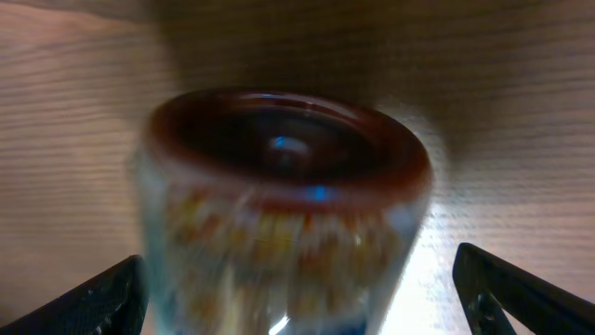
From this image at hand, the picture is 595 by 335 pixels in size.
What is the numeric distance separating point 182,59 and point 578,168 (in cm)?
13.6

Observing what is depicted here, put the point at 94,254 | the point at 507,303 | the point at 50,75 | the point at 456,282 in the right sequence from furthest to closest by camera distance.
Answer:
the point at 94,254 → the point at 50,75 → the point at 456,282 → the point at 507,303

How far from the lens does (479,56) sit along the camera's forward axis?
88 mm

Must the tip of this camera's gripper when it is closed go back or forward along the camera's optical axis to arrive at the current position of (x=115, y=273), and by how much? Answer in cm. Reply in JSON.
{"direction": "back", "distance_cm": 1.8}

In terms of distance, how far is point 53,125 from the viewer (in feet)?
0.398

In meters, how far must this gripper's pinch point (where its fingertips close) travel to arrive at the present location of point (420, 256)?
0.059

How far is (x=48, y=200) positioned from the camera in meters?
0.141

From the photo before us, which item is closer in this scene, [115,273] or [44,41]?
[115,273]

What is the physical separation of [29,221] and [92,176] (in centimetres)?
5.3

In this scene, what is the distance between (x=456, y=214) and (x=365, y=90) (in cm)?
5.8

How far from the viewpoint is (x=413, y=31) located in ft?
0.288

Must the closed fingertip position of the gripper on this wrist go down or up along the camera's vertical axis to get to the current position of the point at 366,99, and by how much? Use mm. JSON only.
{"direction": "up", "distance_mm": 57}

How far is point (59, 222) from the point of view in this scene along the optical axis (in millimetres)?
146

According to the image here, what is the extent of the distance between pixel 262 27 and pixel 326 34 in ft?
0.066

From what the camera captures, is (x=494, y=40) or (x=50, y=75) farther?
(x=50, y=75)

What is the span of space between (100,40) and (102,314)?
0.088 m

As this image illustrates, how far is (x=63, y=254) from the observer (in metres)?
0.156

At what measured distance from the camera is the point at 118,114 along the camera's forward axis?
0.377ft

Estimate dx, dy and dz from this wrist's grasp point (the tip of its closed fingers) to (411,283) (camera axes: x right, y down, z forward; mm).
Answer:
(51, 16, 35)

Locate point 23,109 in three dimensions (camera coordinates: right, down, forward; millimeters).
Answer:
(-109, -23, 120)

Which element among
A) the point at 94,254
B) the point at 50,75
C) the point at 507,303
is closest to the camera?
the point at 507,303

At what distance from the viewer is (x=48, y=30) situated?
0.341ft

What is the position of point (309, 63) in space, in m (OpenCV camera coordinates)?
(0.005, -0.033, 0.096)

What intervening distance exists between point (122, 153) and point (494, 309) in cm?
13.6

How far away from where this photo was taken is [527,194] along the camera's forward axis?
105 mm

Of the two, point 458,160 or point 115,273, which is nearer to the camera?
point 115,273

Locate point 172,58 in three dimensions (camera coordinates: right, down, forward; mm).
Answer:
(-42, -37, 102)
